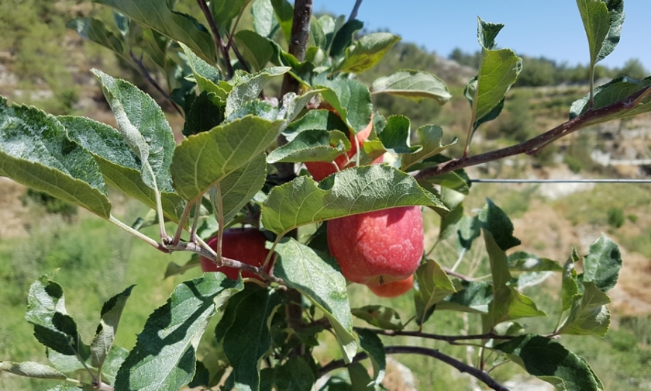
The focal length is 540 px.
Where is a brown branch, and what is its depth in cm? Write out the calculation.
Position in the image: (437, 337)
Endpoints: (353, 327), (514, 337)
Span in pixels = sqrt((514 - 353)^2 + (337 - 327)^2) = 161 px
Physical span ≈ 14.9 cm
Depth = focal length * physical span / span in pixels = 540 * 14.9 / 161 = 50.0 cm
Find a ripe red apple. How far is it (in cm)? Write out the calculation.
Position in the image: (377, 244)
Endpoints: (330, 252), (422, 237)
Span in pixels = sqrt((422 - 330)^2 + (252 - 237)^2) = 93 px
Physical span ≈ 7.2 cm
Depth = focal length * physical span / span in pixels = 540 * 7.2 / 93 = 41.8 cm
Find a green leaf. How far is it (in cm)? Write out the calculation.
Position in the image: (341, 197)
Endpoints: (262, 209), (431, 194)
Span in pixels = sqrt((431 - 262)^2 + (209 - 194)^2) = 170 px
Physical span ≈ 10.2 cm
Depth = focal length * physical span / span in pixels = 540 * 10.2 / 170 = 32.4 cm
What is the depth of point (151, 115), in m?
0.296
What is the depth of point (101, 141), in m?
0.303
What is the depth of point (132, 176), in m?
0.304
